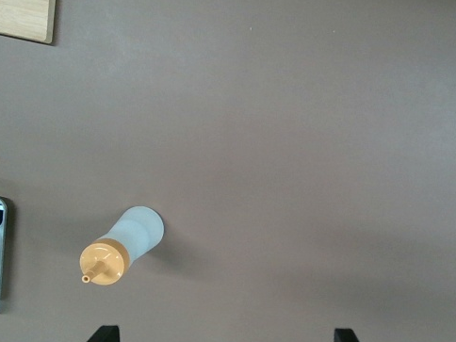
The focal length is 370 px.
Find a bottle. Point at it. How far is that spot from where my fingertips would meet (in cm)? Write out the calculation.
Where the fingertips would meet: at (229, 336), depth ~ 16.4 cm
Bottle: at (105, 260), depth ~ 42.2 cm
Ahead = object depth - fingertip depth = 42.2 - 16.4 = 25.8 cm
Right of the fingertips ~ -16.1 cm
Down from the fingertips ~ 0.7 cm
Total distance = sqrt(ahead**2 + right**2 + down**2) = sqrt(25.8**2 + (-16.1)**2 + 0.7**2) = 30.4 cm
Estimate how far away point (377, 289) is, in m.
0.598
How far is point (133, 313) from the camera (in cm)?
61.2
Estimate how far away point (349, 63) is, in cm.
52.6
